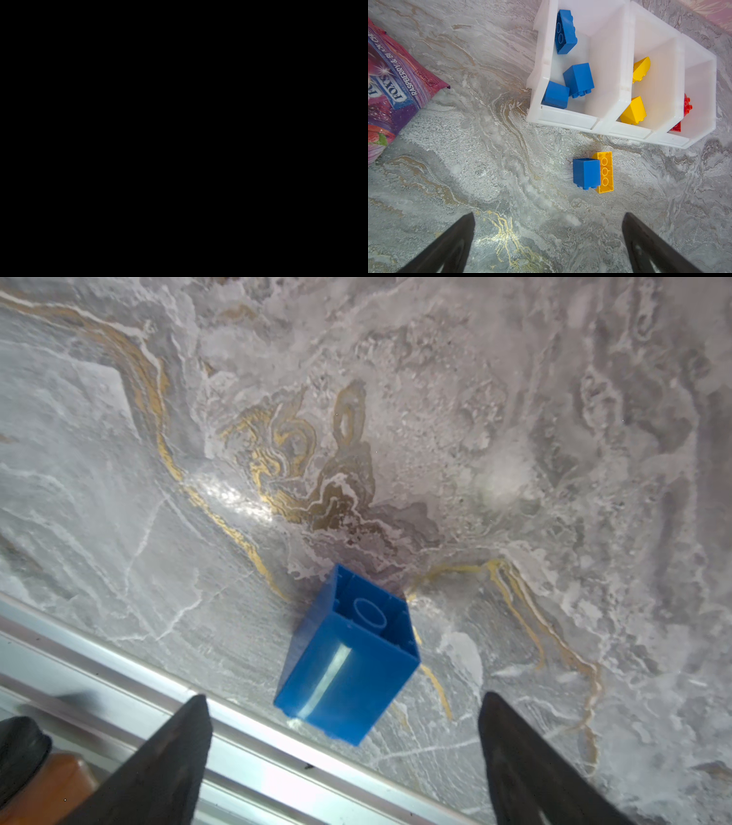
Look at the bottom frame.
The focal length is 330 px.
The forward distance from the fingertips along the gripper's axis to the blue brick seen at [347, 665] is 0.3in.
